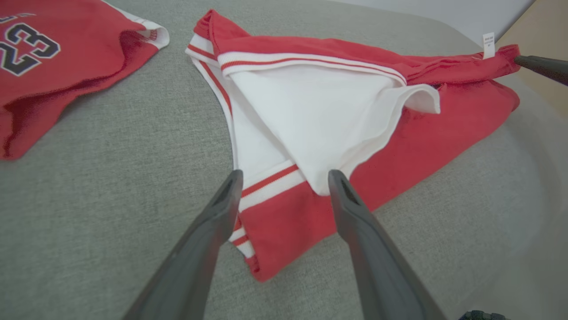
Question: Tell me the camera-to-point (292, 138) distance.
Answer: 14.2 cm

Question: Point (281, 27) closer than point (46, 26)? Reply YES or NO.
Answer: NO

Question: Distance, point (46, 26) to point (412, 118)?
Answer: 29.9 cm

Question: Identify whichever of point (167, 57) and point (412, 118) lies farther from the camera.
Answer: point (412, 118)

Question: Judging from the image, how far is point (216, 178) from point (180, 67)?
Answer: 9.9 cm

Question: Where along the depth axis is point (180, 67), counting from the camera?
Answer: 16.9 cm

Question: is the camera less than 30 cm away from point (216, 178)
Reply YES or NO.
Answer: YES

